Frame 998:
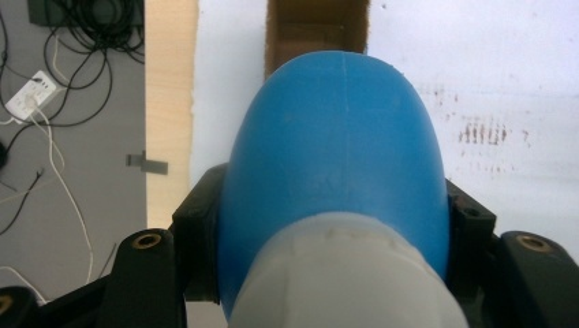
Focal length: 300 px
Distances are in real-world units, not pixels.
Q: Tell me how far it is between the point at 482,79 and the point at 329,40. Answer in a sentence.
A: A string stretched from the point at 482,79 to the point at 329,40 would measure 9.4 in.
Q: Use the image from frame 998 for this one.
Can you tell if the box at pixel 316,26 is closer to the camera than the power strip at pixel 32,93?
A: yes
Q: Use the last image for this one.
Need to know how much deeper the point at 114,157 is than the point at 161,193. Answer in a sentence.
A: From the camera, the point at 114,157 is more distant than the point at 161,193 by 26.8 in.
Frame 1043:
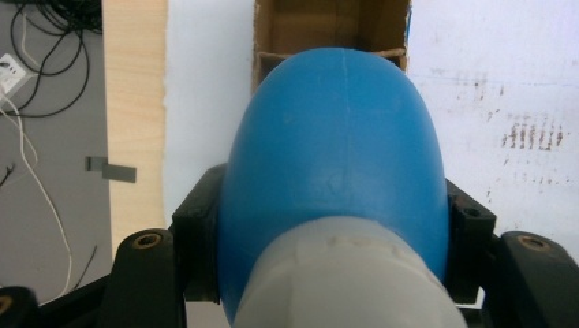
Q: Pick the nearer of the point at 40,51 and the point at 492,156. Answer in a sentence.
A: The point at 40,51 and the point at 492,156 differ in depth, and the closer of them is the point at 492,156.
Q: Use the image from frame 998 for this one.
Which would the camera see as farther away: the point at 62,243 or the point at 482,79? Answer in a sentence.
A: Of the pair the point at 62,243 and the point at 482,79, the one farther out is the point at 62,243.
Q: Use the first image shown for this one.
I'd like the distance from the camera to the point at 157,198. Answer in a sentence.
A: The camera is separated from the point at 157,198 by 20.1 in.
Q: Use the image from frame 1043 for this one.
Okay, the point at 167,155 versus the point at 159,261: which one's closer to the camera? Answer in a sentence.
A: Comparing the point at 167,155 and the point at 159,261, the smaller distance from the camera belongs to the point at 159,261.
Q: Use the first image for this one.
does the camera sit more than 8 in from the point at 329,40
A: yes
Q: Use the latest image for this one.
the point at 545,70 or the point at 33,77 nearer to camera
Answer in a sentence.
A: Of the point at 545,70 and the point at 33,77, the camera is closer to the point at 545,70.
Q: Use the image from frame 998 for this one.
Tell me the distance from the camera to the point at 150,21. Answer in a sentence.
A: The distance from the camera to the point at 150,21 is 18.3 in.
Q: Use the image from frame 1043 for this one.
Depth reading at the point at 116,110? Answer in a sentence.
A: From where the picture was taken, the point at 116,110 is about 15.1 in away.
